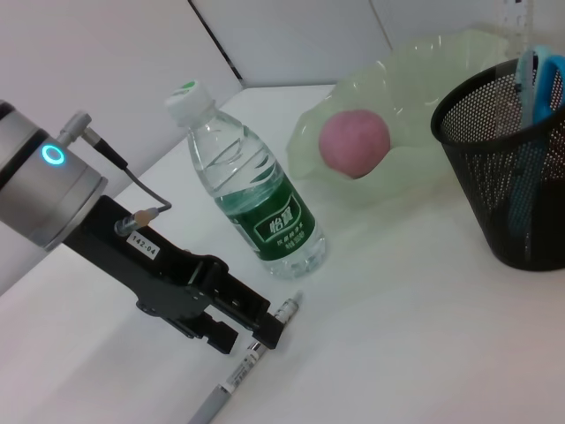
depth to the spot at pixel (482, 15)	49.2 cm
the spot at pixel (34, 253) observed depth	83.4 cm
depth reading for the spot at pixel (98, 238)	31.8 cm
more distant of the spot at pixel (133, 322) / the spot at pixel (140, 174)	The spot at pixel (140, 174)
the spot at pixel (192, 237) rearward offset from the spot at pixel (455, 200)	19.2 cm
